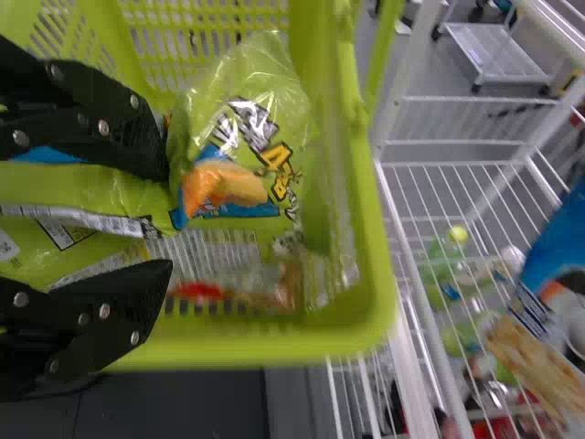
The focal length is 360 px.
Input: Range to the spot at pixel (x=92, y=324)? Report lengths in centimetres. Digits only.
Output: 12.4
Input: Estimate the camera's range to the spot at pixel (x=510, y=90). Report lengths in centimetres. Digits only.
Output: 188.4
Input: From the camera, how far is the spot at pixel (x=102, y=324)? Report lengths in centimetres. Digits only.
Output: 12.8
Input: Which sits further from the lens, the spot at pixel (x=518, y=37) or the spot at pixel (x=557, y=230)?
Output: spot at pixel (x=518, y=37)
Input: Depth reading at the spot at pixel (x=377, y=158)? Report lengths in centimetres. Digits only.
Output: 51.8
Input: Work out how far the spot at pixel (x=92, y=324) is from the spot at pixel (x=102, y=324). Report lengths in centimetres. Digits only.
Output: 0.5
